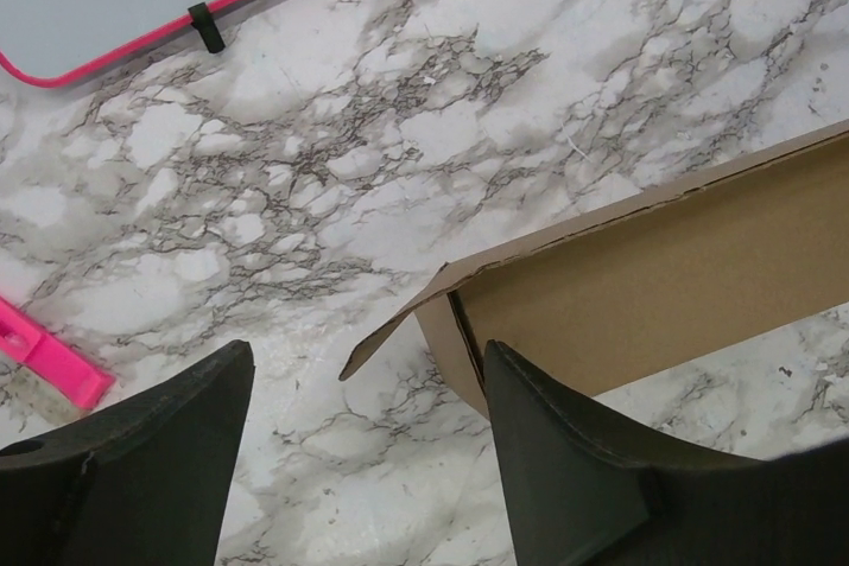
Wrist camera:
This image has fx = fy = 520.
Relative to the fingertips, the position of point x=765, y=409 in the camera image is lower.
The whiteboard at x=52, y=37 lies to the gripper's left.
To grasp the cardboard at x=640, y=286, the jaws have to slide right.
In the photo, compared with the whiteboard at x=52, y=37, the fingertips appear lower.
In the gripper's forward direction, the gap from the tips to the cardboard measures 0.03 m.
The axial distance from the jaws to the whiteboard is 0.27 m.
